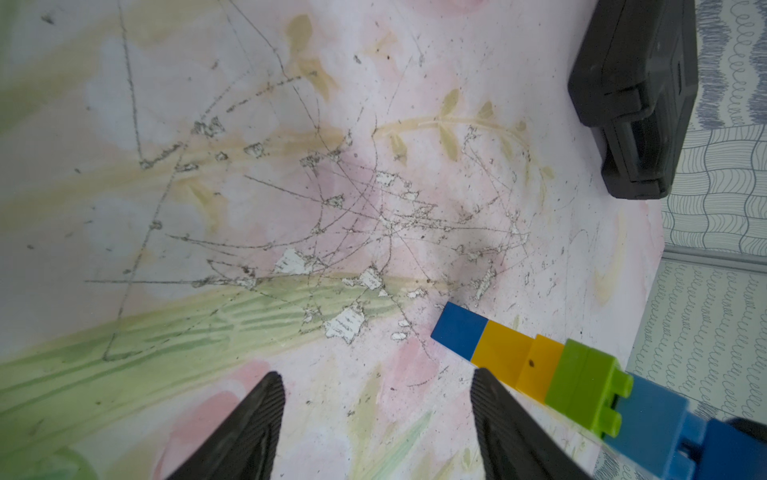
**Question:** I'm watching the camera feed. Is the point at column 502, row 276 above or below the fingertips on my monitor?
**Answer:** above

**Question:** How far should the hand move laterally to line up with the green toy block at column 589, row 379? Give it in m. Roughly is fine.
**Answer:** right by 0.09 m

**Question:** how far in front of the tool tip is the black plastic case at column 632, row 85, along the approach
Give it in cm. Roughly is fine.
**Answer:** 23 cm

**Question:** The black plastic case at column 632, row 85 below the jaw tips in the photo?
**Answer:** no

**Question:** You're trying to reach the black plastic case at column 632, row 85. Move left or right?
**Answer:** right

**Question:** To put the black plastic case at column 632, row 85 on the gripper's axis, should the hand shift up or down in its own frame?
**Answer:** up

